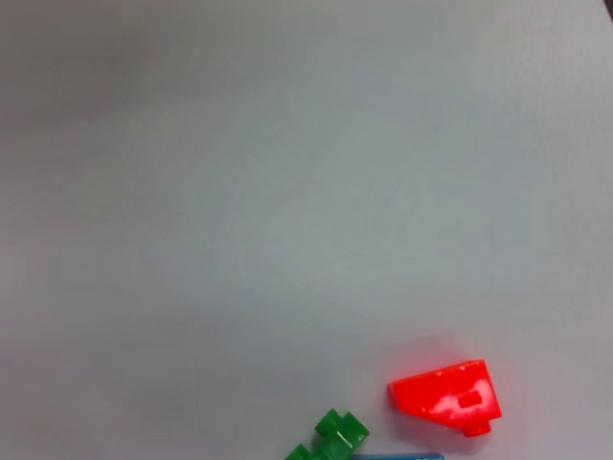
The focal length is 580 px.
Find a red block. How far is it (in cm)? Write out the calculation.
Location: (454, 397)
Endpoints: (412, 414), (493, 392)
Span in pixels = √((493 − 412)² + (414 − 392)²) = 84 px
Actual span ≈ 2.7 cm
Depth = focal length × actual span ÷ span in pixels = 580 × 2.7 ÷ 84 = 18.6 cm
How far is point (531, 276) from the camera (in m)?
0.212
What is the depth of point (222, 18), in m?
0.241
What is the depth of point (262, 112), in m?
0.231
